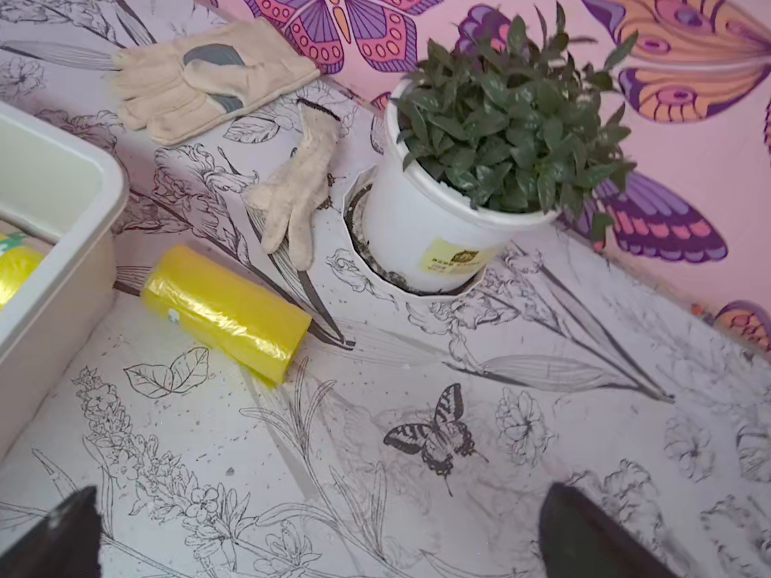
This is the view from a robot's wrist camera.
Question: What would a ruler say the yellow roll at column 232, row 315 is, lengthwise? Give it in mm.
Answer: Somewhere around 127 mm.

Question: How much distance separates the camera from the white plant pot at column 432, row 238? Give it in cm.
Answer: I'd say 39.3 cm.

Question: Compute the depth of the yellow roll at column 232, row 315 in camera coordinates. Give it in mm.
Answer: Close to 358 mm.

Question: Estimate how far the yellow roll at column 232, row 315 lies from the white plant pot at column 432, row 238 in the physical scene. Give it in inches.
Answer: Close to 7.0 in.

